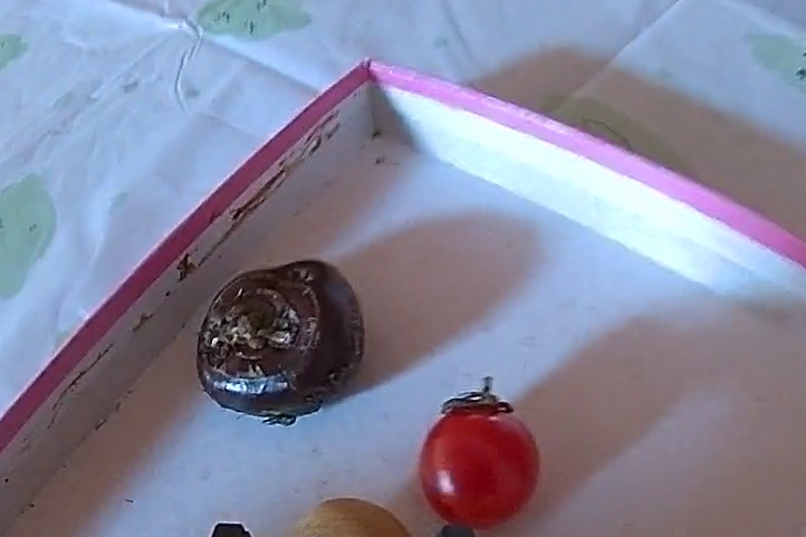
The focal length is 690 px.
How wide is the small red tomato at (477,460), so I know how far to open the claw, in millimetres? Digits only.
28
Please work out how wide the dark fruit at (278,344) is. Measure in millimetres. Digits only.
45
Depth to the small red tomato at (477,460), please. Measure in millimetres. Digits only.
149
